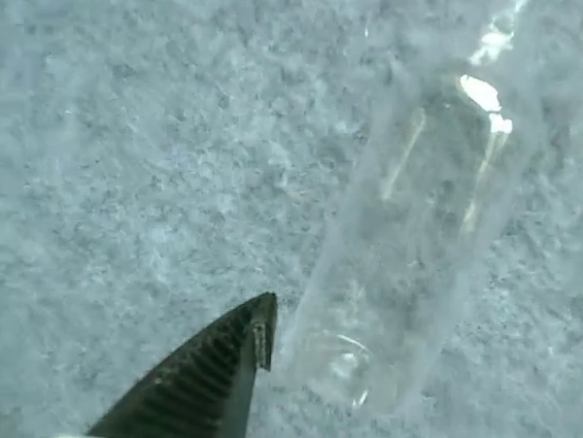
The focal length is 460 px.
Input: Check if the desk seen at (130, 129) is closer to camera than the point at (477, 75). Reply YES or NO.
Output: NO
